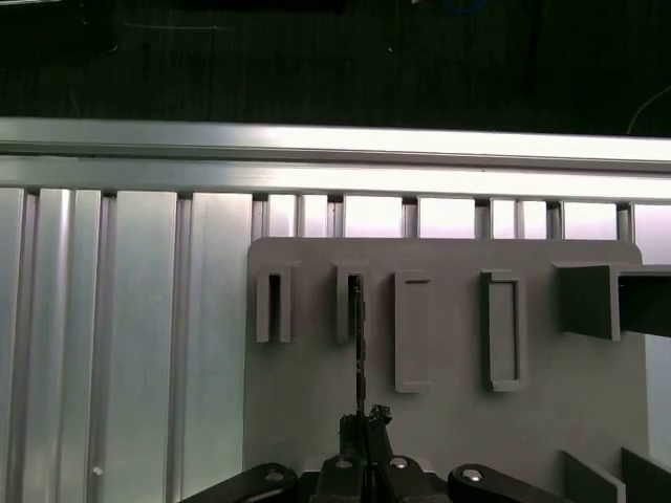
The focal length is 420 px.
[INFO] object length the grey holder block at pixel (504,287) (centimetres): 5.8
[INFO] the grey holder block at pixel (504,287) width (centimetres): 2.1
